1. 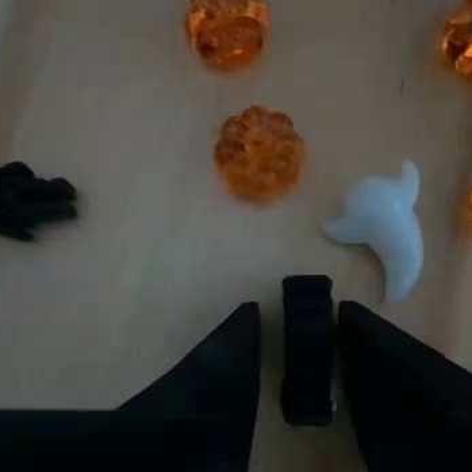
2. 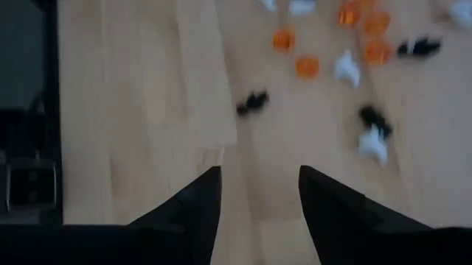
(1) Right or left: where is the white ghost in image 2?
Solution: Right.
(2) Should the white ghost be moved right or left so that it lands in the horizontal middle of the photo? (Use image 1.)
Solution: Left.
